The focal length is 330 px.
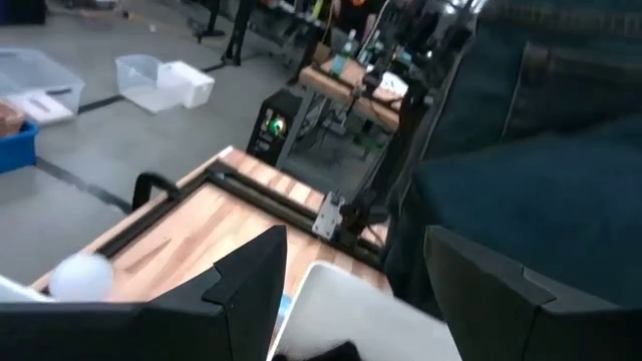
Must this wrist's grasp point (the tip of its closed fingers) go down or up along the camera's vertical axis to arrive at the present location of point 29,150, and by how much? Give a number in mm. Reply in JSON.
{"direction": "up", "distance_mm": 167}

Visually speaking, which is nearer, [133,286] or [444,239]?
[444,239]

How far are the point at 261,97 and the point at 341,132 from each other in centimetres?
90.6

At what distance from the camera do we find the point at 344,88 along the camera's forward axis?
1898 millimetres

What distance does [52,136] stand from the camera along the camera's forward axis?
172.2cm

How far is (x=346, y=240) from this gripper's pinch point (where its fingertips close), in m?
0.682

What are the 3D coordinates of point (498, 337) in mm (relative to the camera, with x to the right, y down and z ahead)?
(36, 32, 66)

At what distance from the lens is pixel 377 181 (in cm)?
70.9

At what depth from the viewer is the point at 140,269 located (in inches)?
21.09

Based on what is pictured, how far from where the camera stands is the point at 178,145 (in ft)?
6.941

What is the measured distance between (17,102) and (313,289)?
6.598 ft

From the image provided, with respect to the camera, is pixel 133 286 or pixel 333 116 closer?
pixel 133 286

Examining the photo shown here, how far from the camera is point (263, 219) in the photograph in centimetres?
75.6

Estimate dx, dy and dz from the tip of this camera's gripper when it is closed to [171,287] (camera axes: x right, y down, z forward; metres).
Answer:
(-0.264, 0.154, 0.425)

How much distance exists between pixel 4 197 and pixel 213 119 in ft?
4.594

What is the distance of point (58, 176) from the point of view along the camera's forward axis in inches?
61.04

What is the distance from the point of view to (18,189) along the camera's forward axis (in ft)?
4.640

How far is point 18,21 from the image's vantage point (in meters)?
2.444

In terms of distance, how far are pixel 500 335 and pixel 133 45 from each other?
3.634 m

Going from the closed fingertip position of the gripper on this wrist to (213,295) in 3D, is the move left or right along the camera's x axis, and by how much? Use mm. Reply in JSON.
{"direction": "left", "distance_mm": 31}

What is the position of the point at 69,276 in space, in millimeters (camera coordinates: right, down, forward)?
(-271, 100, 343)

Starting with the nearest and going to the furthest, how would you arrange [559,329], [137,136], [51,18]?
[559,329], [137,136], [51,18]

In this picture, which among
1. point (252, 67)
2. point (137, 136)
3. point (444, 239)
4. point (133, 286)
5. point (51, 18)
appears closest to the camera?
point (444, 239)

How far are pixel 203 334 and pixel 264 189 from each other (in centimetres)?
78.4

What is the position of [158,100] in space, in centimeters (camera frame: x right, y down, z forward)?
(-121.8, -60.5, 237.9)

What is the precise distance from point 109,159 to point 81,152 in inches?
5.29
